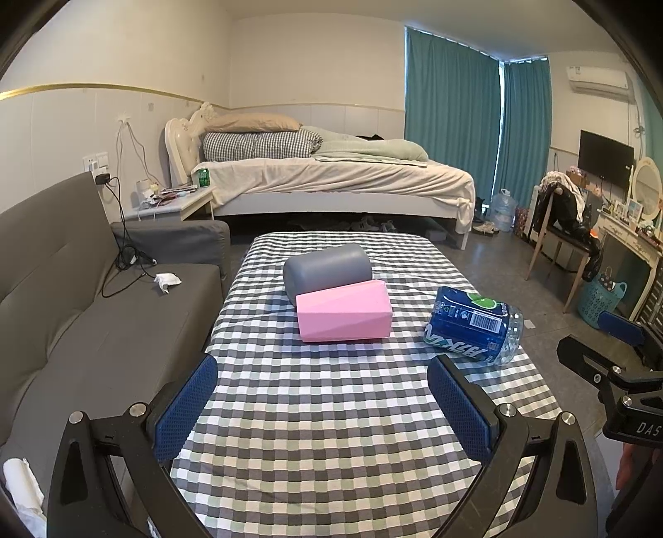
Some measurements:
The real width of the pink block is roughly 5.7 centimeters.
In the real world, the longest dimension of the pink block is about 9.5 centimeters.
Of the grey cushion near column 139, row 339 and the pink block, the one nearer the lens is the pink block.
